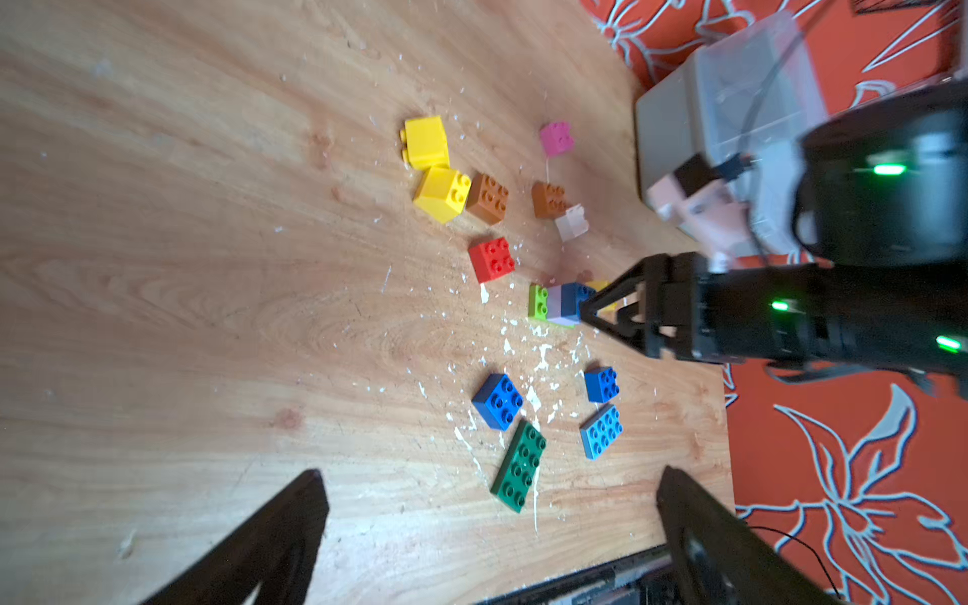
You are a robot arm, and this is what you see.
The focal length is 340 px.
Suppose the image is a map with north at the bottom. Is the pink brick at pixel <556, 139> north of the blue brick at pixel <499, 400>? no
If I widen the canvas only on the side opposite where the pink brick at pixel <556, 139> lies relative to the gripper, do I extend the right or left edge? left
